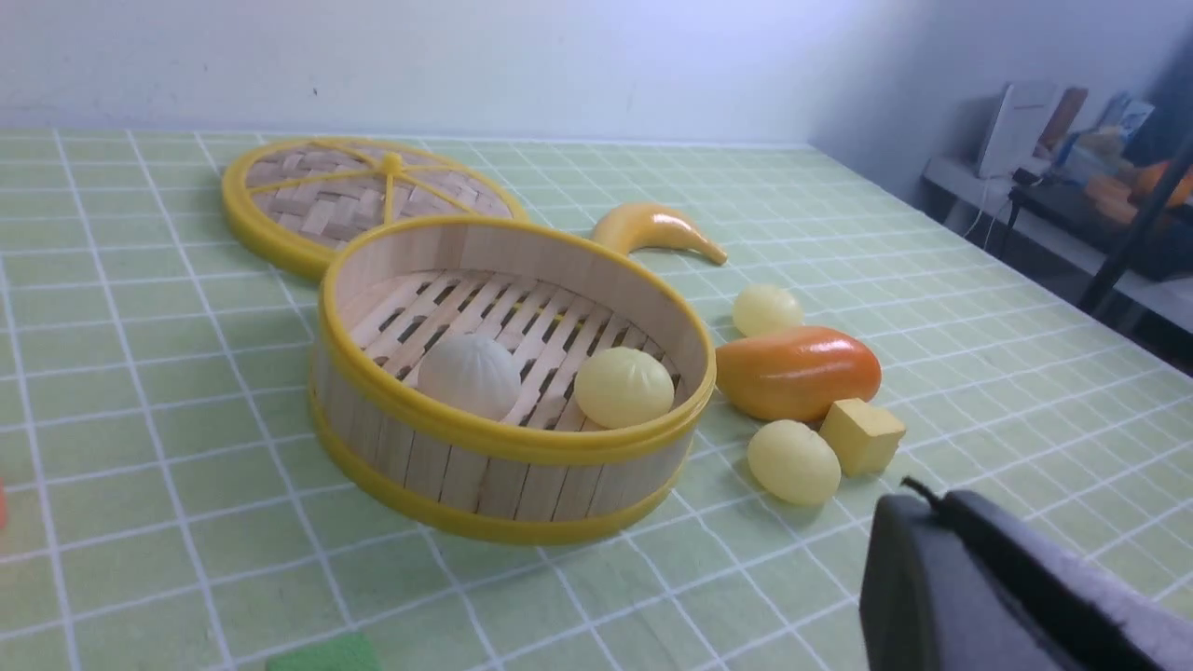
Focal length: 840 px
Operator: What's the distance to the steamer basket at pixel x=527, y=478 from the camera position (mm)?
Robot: 386 mm
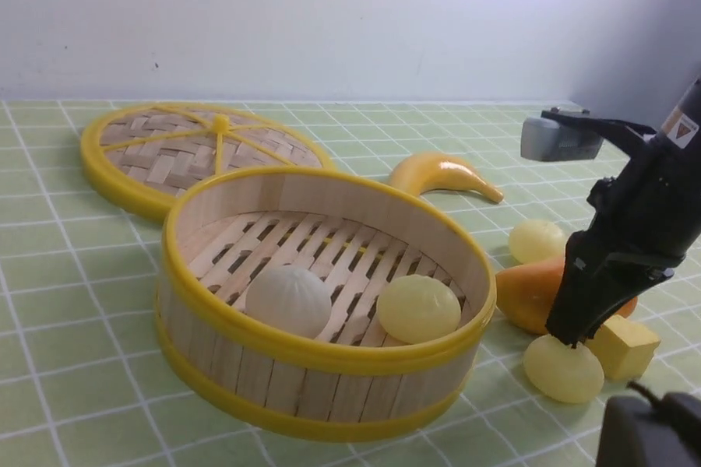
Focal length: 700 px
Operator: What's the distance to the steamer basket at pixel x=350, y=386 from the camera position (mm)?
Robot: 382 mm
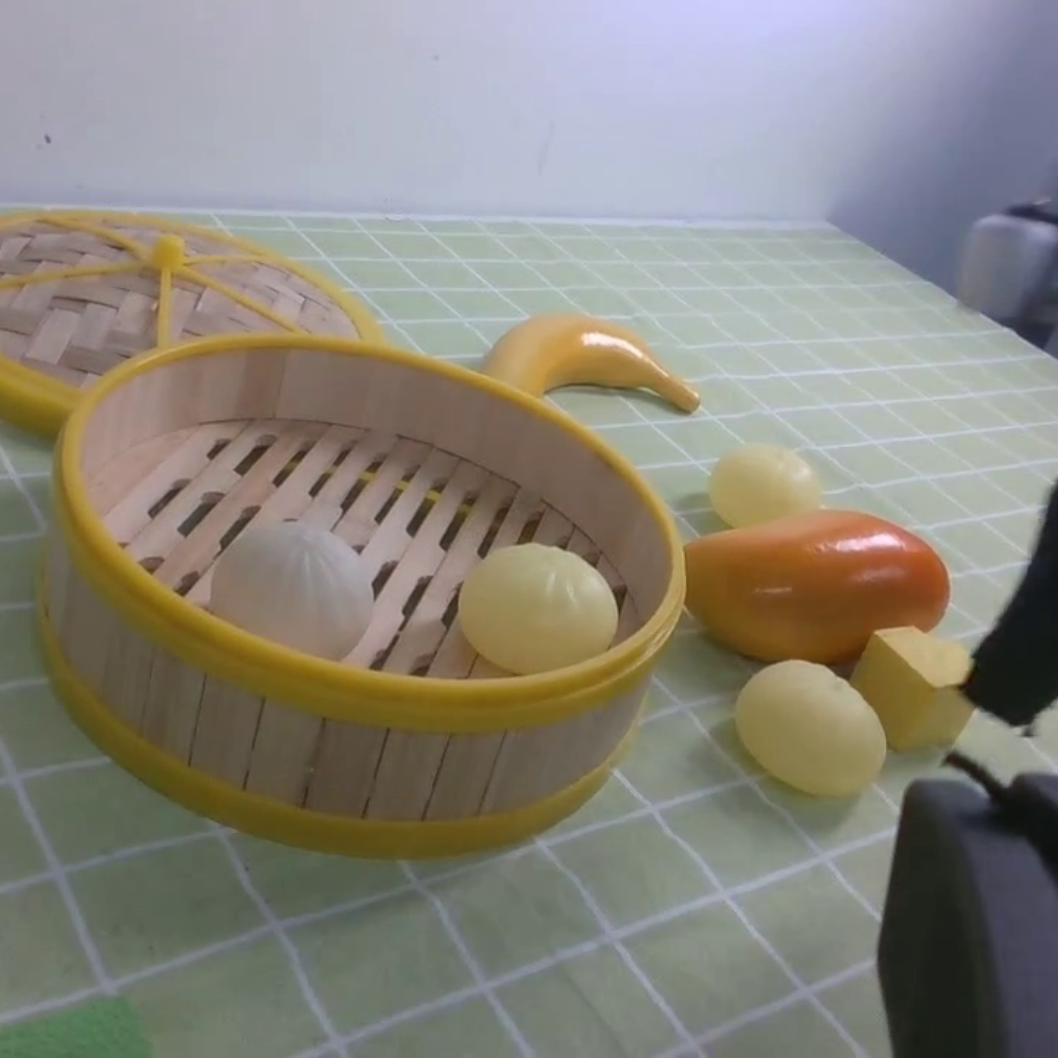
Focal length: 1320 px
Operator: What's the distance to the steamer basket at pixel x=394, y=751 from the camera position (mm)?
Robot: 380 mm
